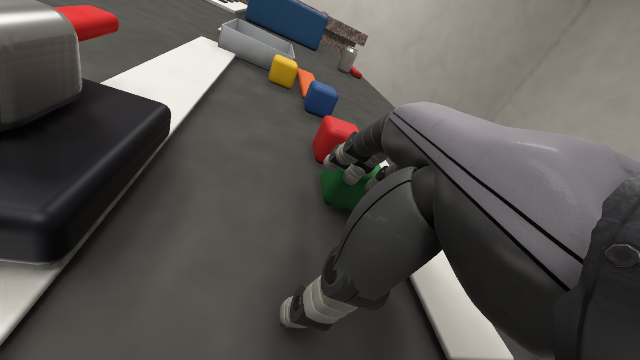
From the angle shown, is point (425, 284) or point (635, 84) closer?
point (425, 284)

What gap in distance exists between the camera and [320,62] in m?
1.023

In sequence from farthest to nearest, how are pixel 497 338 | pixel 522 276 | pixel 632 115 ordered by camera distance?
pixel 632 115, pixel 497 338, pixel 522 276

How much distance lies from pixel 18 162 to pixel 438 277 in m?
0.263

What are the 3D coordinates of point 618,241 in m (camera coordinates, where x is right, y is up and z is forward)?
(0.041, -0.008, 0.034)

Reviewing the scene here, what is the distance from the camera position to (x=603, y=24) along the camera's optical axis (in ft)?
13.585

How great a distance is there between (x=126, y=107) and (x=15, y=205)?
94 millimetres

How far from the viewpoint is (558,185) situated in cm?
4.5

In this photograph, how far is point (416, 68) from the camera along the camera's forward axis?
471.9cm

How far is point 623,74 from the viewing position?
3756 millimetres

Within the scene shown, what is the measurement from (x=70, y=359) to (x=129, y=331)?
0.019 metres

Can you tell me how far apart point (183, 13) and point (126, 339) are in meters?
0.862

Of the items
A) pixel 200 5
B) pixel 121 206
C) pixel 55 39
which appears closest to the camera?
pixel 55 39

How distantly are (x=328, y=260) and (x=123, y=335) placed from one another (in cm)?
9.5

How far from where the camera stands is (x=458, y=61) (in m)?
4.740

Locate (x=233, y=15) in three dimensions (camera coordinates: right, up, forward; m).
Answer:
(-0.386, 0.734, 1.107)

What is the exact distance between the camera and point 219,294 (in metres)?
0.137

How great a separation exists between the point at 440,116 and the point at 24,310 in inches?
6.76

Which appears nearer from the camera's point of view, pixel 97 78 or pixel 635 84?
pixel 97 78

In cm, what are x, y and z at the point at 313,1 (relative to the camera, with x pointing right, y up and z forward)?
(-10.3, 281.7, 391.4)

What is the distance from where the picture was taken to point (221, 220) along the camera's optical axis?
178 millimetres

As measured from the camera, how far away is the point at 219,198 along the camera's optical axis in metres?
0.194
